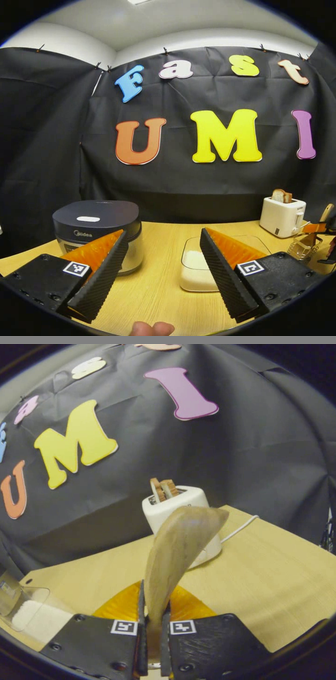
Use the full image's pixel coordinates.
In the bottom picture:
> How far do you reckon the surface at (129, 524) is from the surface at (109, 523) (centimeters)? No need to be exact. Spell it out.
seven centimetres
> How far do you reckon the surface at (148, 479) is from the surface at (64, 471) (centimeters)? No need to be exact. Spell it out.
thirty-three centimetres
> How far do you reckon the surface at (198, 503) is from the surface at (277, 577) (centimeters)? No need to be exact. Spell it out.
twenty-one centimetres
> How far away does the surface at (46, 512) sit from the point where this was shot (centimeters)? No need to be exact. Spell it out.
fifty-one centimetres
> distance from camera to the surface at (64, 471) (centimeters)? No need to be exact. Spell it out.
forty-six centimetres
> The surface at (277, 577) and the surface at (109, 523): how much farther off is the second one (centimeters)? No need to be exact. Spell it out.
thirty-four centimetres
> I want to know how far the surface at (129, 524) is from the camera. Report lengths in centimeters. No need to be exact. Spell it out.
fifty-three centimetres
